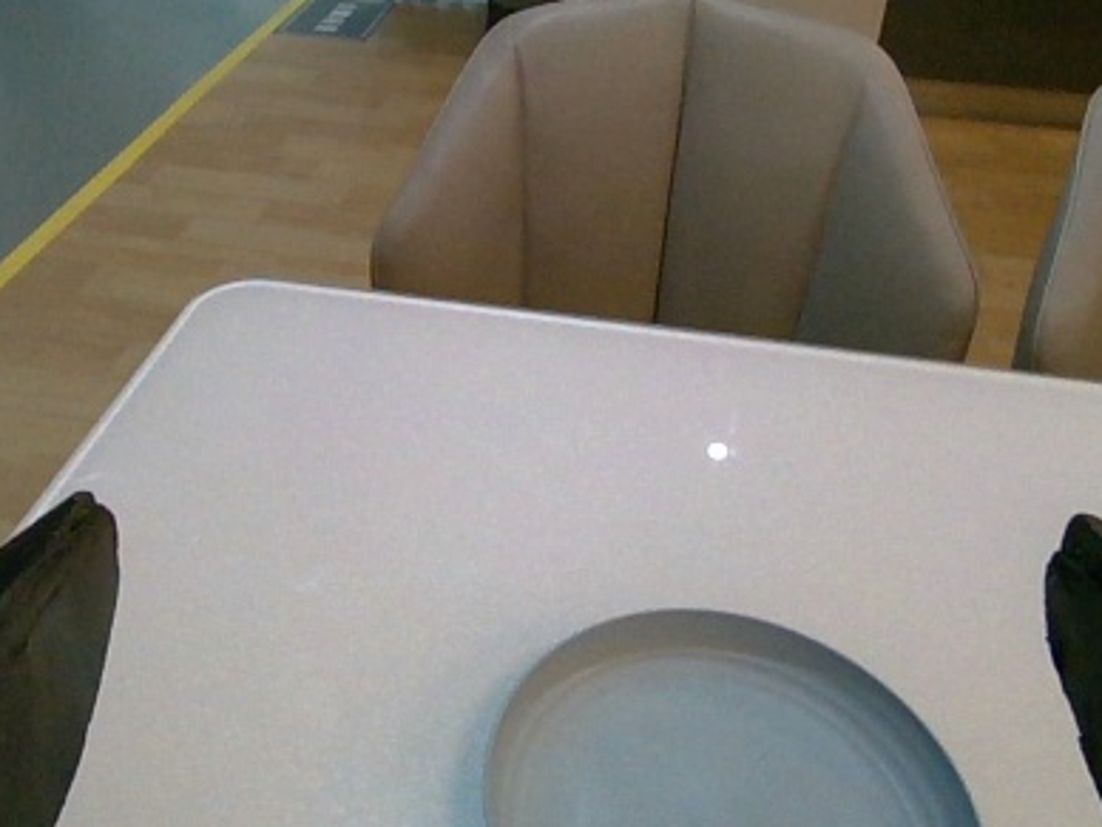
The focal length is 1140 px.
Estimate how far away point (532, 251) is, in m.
0.941
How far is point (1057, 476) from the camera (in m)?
0.695
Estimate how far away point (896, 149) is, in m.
0.879
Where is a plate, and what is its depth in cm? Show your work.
Location: (737, 802)
Edges: (487, 790), (964, 790)
Apparent size = 964 − 487 = 477 px
Physical size ≈ 19.8 cm
Depth = focal length × physical size / apparent size = 1140 × 19.8 / 477 = 47.3 cm
